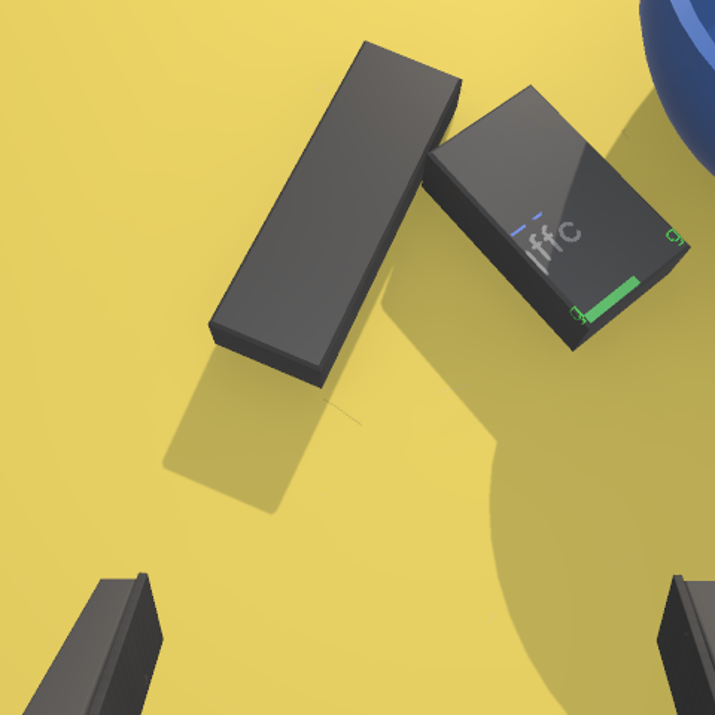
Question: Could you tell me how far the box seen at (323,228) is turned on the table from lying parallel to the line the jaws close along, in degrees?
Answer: Around 68°.

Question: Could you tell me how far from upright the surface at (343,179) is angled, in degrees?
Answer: Around 90°.

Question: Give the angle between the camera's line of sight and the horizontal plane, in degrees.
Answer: Around 70°.

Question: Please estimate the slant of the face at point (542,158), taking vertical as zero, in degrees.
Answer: Around 90°.

